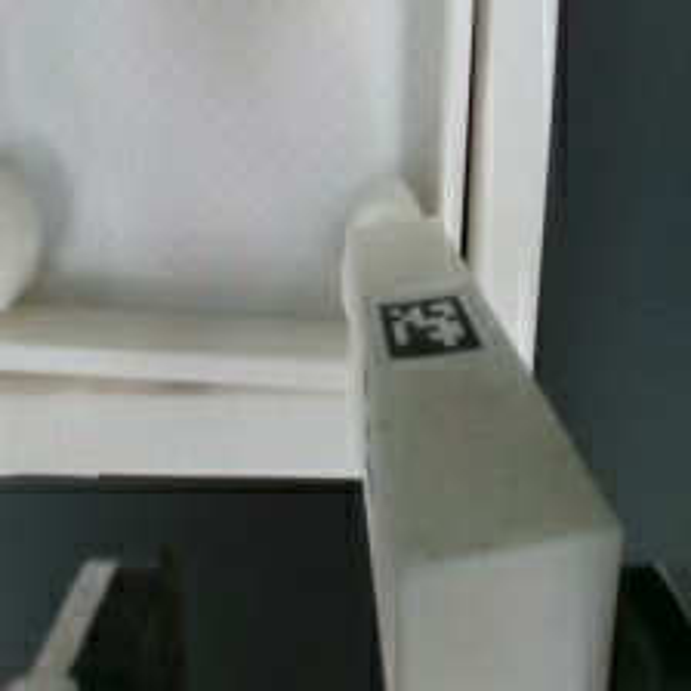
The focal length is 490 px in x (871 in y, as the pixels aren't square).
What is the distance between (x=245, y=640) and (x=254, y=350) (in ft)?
0.361

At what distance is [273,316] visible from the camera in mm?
210

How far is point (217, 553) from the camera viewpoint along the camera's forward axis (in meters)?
0.246

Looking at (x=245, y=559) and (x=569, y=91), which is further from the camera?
(x=245, y=559)

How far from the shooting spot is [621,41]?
7.21 inches

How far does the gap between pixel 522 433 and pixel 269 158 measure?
14.2 centimetres

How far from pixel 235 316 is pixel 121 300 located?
5.1cm

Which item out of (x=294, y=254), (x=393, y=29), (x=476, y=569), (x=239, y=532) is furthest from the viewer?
(x=239, y=532)

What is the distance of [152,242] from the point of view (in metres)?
0.208

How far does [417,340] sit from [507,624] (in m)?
0.045

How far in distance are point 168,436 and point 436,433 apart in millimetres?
143

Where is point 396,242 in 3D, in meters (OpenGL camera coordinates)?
(0.014, 0.017, -0.149)

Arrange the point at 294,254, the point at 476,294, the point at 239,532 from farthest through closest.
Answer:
the point at 239,532
the point at 294,254
the point at 476,294

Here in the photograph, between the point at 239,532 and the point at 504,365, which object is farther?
the point at 239,532

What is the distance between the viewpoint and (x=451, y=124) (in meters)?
0.166

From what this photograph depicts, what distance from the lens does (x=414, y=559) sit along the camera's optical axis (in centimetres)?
6.5

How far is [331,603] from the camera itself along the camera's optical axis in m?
0.247

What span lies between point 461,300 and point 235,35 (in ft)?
0.386

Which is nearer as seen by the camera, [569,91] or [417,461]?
[417,461]

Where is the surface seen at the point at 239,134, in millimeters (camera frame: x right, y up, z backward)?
(-45, 47, -197)

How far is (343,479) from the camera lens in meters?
0.231

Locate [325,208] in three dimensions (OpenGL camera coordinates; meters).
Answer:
(-0.010, 0.031, -0.201)

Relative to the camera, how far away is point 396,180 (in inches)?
7.64
